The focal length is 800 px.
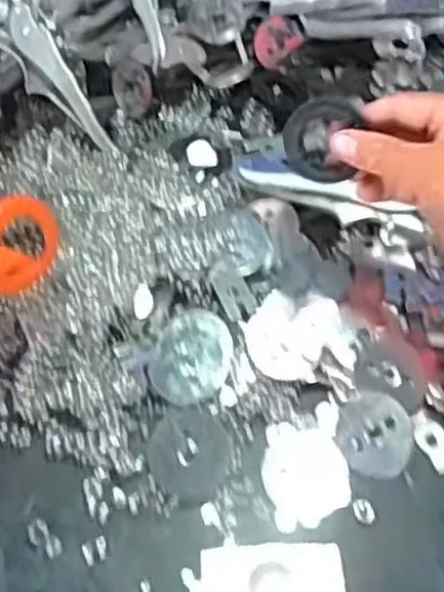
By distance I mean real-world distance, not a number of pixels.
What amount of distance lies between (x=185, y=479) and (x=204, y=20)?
0.34 metres

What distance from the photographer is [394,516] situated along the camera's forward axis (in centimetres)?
46.7

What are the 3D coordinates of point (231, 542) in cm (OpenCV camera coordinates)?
(0.5, 13.1, 45.5)

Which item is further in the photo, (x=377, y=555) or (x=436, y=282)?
(x=436, y=282)

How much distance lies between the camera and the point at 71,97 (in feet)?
1.85

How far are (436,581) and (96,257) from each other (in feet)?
0.89

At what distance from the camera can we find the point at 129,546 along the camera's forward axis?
1.500 ft

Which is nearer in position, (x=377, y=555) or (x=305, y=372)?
(x=377, y=555)

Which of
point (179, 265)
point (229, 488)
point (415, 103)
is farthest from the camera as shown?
point (179, 265)

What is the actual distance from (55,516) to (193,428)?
0.09 metres

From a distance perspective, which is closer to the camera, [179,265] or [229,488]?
[229,488]

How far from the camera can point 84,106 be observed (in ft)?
1.87

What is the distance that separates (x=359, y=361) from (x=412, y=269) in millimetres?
75

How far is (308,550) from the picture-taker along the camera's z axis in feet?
1.49

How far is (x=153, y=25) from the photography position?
0.56 metres

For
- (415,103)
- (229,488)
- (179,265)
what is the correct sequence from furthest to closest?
(179,265)
(229,488)
(415,103)

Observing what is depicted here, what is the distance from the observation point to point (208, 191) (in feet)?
1.80

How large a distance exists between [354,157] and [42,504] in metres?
0.26

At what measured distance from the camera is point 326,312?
0.51 m

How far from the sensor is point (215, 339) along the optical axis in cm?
49.9

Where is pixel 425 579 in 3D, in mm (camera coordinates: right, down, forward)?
(108, 148, 451)

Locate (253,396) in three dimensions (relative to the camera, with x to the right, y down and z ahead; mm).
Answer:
(19, 59, 492)

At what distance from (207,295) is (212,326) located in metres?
0.02
